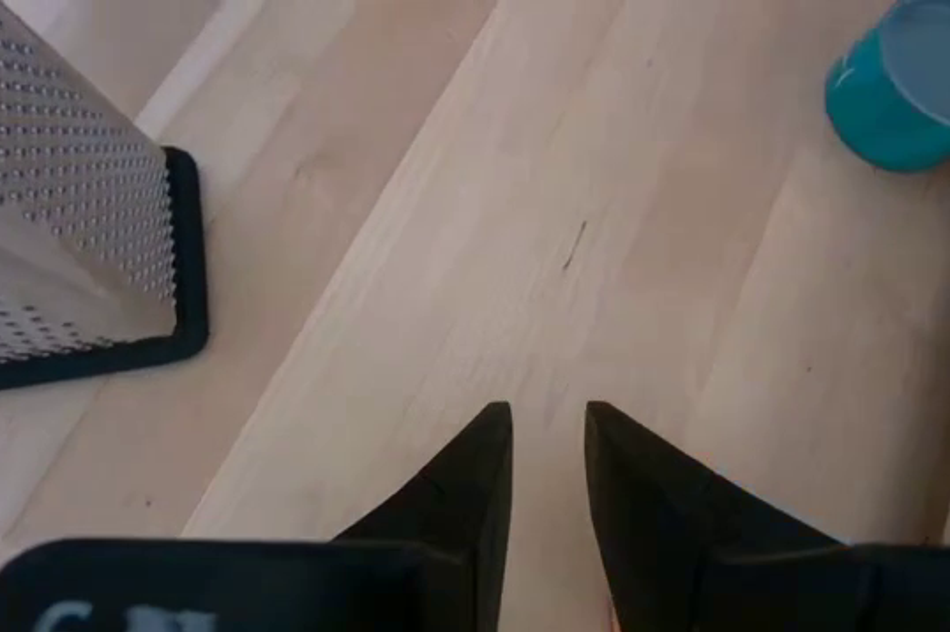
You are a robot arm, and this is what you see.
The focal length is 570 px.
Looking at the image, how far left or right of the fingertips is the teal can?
15.9 centimeters to the right.
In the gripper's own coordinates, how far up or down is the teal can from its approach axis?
A correction of 6.7 centimeters up.
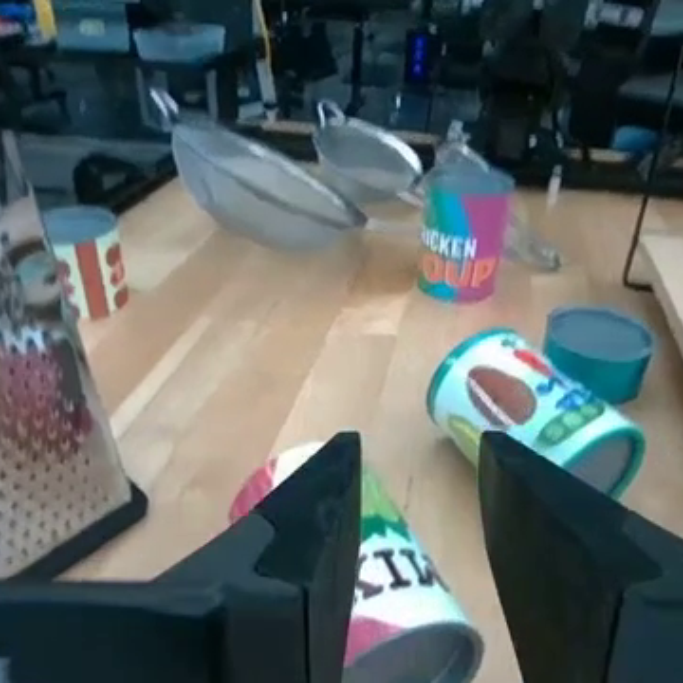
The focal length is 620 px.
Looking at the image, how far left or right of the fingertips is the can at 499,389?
5.3 centimeters to the right.
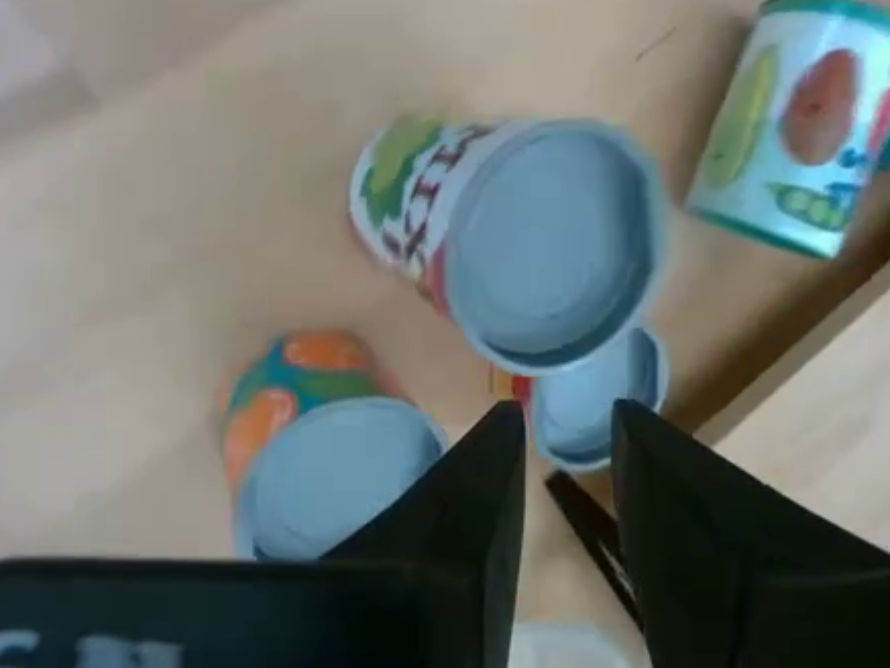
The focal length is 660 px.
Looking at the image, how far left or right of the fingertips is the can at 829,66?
10.4 centimeters to the right.
